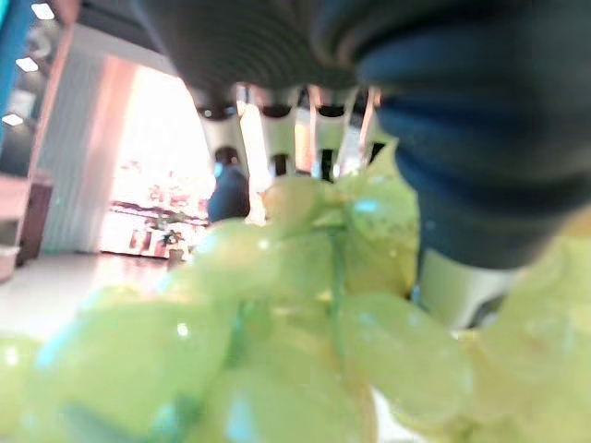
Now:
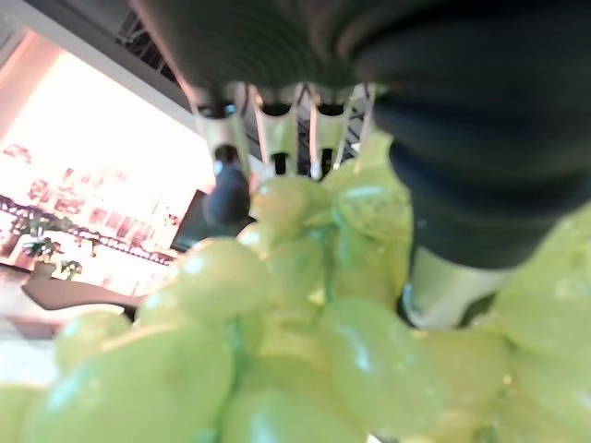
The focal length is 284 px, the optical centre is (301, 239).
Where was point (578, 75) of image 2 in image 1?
on the gripper
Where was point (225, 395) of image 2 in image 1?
moved
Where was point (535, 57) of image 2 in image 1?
on the gripper
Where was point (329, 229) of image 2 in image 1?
moved
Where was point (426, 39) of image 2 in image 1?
on the gripper
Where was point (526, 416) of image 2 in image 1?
out of view
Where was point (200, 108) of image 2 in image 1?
on the gripper
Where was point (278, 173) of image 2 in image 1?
on the gripper
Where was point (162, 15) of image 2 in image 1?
on the gripper
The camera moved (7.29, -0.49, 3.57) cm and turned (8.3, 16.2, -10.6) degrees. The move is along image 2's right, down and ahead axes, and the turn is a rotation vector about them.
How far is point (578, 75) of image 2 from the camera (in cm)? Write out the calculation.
Match in image 1: it moves with the camera, so can't triangulate
Depth ≈ 3.9 cm
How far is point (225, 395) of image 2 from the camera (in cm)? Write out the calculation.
Match in image 1: it moved, so can't triangulate
Depth ≈ 5.9 cm
